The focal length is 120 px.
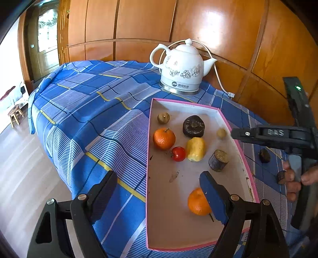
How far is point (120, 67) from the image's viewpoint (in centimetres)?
54.7

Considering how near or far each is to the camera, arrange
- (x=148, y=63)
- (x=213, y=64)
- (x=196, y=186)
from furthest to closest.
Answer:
(x=148, y=63), (x=213, y=64), (x=196, y=186)

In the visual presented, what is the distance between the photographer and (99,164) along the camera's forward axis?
0.610 ft

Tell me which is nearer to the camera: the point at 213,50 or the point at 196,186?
the point at 196,186

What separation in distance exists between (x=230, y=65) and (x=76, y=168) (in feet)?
2.05

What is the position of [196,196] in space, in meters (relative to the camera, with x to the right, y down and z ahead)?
(0.050, 0.075, 0.139)

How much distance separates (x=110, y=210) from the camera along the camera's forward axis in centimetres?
14.1

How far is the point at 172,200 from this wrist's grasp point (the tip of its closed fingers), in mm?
67

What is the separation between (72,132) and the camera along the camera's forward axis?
0.728 ft

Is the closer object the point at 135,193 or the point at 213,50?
the point at 135,193

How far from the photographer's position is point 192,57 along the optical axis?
31.2 centimetres

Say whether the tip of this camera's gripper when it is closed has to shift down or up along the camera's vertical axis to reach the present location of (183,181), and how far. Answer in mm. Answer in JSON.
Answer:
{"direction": "down", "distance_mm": 33}

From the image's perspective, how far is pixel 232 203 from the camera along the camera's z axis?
62mm

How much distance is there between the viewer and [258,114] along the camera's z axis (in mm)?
440

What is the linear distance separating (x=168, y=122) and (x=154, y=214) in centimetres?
19.2

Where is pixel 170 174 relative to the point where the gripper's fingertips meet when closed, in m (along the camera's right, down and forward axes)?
(0.020, 0.023, 0.060)

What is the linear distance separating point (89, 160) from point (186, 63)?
0.36m

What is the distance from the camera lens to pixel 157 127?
10.04 inches

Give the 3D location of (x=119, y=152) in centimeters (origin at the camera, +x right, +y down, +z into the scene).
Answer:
(-6.3, 2.3, 19.4)

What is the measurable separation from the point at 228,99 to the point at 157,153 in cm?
42.2

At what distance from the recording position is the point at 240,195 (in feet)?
0.56

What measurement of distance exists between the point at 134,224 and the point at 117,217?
2.6 centimetres

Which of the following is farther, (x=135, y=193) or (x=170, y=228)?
(x=135, y=193)

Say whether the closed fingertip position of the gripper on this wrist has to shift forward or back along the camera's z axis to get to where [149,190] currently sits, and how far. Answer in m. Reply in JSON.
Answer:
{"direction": "forward", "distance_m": 0.037}

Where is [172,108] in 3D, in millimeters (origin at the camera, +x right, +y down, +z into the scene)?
(37, -76, 308)

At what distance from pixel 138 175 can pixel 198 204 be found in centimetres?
9.9

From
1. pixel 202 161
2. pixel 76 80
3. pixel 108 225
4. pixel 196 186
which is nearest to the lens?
pixel 108 225
